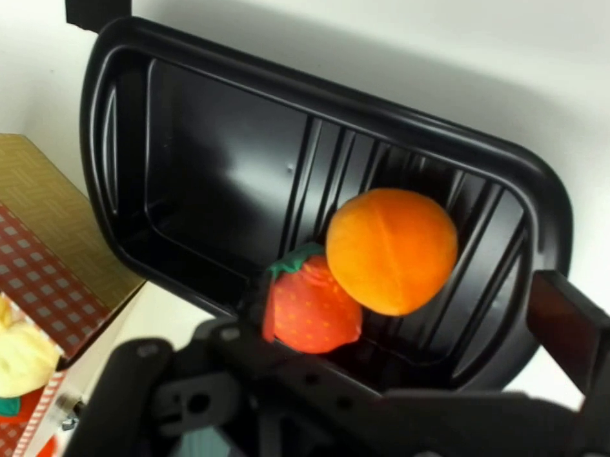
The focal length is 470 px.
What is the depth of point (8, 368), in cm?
29.8
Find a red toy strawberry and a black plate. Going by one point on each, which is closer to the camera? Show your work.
Red toy strawberry: pixel (315, 304), depth ≈ 21.9 cm
Black plate: pixel (215, 154), depth ≈ 26.5 cm
Compare the depths: 21.9 < 26.5
Answer: red toy strawberry
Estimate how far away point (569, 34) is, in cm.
16.8
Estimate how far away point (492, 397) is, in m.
0.096
